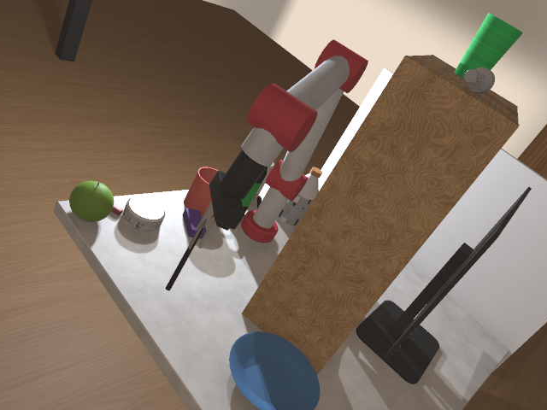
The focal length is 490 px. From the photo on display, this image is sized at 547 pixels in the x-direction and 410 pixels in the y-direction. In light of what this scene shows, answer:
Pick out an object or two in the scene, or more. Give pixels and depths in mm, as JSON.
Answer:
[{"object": "plate", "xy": [273, 372], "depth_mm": 887}, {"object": "cup", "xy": [488, 45], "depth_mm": 822}, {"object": "can", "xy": [144, 213], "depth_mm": 1028}, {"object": "pen", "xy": [185, 255], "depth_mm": 818}]

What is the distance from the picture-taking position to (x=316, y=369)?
3.071 ft

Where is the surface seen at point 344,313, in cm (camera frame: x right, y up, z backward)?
(12.8, -19.4, -87.6)

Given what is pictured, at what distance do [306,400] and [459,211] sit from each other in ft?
2.667

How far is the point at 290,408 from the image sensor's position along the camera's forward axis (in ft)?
2.729

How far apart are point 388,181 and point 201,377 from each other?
0.444m

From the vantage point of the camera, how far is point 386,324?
3.843 feet

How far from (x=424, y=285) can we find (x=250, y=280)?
61.9cm

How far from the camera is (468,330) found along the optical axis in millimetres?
1352

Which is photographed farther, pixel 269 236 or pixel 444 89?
pixel 269 236

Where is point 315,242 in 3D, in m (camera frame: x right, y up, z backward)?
(0.075, -0.065, -0.862)

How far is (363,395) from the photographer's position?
3.137 feet

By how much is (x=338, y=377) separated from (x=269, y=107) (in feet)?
1.860

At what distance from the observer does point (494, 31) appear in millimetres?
811

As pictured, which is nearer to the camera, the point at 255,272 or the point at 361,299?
the point at 361,299

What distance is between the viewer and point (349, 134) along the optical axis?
5.342 ft

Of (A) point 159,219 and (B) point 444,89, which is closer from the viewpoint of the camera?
(B) point 444,89

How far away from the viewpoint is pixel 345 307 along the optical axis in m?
0.872
